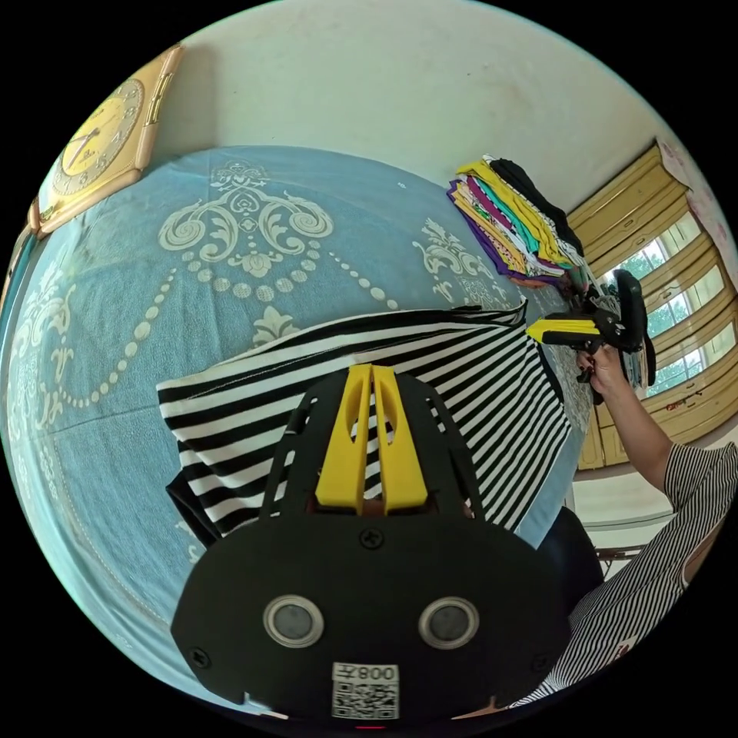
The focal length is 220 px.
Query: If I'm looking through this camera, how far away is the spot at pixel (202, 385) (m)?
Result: around 0.166 meters
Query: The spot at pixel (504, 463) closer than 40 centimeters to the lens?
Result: yes
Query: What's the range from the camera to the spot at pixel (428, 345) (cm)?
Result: around 29.9 centimeters
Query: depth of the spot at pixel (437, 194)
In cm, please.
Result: around 58.5 centimeters
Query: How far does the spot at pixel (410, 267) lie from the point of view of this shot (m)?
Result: around 0.365 meters
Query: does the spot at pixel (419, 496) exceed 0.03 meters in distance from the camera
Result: yes
